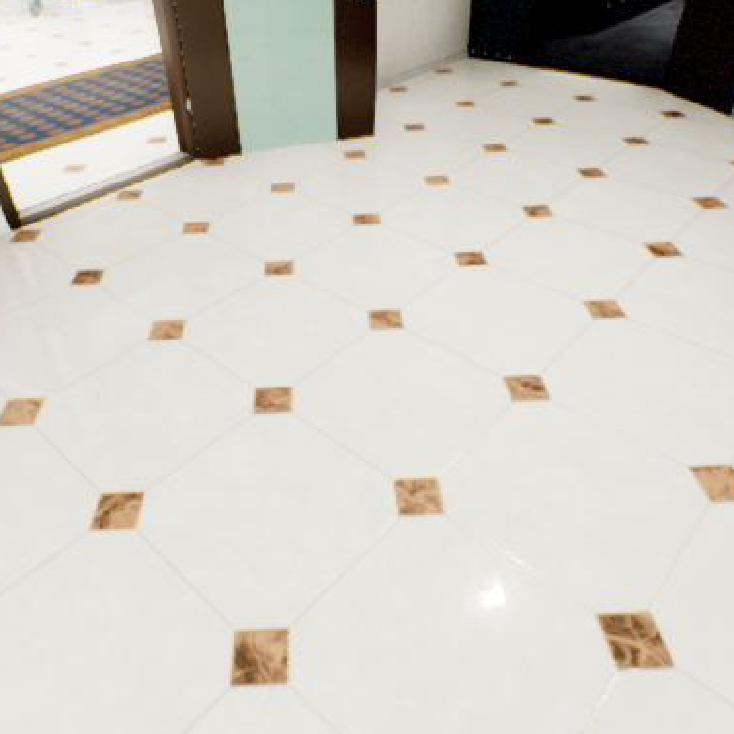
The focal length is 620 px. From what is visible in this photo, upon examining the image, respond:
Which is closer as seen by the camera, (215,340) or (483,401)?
(483,401)

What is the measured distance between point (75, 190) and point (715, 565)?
13.9ft

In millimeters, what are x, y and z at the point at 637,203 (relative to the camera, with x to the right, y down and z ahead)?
(1672, -1032, 4005)

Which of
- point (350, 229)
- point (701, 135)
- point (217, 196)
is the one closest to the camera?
point (350, 229)

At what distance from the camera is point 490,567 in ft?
6.71

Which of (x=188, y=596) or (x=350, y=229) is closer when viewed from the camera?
(x=188, y=596)

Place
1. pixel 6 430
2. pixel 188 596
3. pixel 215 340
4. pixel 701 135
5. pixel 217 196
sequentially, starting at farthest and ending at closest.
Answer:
pixel 701 135
pixel 217 196
pixel 215 340
pixel 6 430
pixel 188 596

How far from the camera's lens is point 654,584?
2.02 meters

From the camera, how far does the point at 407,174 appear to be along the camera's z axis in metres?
4.37

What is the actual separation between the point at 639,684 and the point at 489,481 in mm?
741

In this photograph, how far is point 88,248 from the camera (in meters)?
3.58

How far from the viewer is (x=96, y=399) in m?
2.60

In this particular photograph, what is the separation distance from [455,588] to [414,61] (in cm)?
560

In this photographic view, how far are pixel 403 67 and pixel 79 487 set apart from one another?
5289 mm

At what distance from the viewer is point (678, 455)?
2.42 meters

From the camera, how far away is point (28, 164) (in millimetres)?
4565

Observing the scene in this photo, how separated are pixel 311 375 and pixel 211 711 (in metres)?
1.37

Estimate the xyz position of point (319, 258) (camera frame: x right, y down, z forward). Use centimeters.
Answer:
(-28, -62, 349)

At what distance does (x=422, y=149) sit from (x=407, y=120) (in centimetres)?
67

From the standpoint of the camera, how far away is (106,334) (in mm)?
2941

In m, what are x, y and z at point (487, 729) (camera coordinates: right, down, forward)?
(0.30, 0.93, 1.69)

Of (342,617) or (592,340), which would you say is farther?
(592,340)

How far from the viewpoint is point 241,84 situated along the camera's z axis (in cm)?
464
